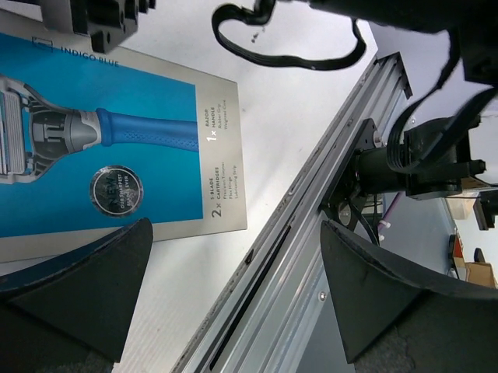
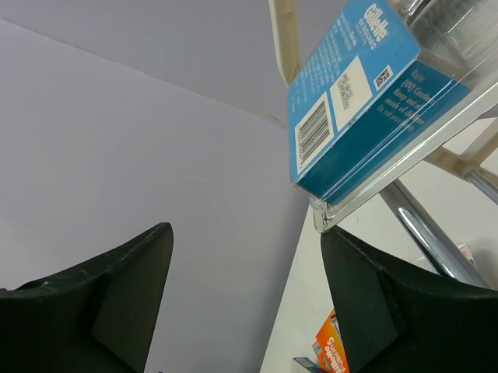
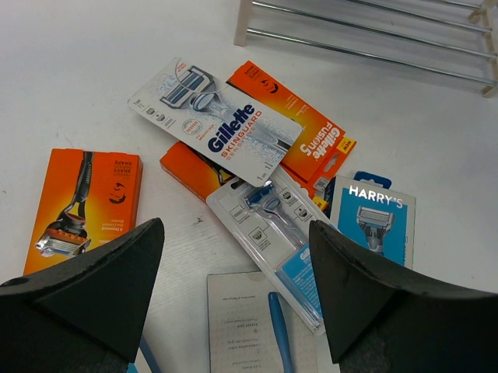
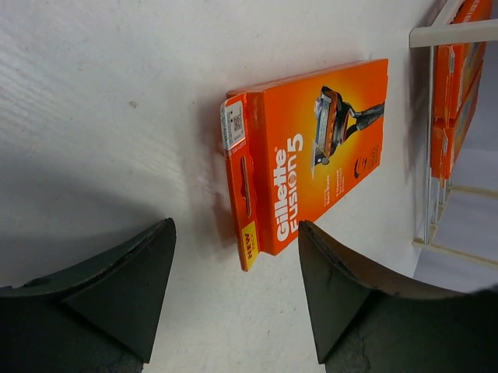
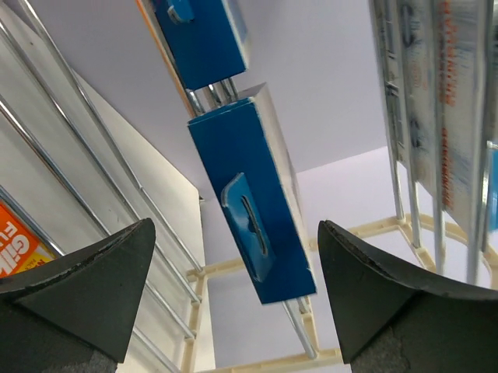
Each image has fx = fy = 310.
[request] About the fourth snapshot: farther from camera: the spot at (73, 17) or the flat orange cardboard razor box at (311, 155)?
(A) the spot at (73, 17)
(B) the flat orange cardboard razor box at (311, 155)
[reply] (B) the flat orange cardboard razor box at (311, 155)
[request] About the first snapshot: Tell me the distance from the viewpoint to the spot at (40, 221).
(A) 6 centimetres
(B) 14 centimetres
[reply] (B) 14 centimetres
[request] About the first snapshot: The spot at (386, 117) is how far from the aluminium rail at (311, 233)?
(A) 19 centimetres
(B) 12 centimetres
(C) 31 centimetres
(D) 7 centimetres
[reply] (C) 31 centimetres
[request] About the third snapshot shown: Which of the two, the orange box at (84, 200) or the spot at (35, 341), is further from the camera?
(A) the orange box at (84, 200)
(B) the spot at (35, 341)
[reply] (A) the orange box at (84, 200)
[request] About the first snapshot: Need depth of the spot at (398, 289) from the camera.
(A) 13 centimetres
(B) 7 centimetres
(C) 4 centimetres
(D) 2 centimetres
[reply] (B) 7 centimetres
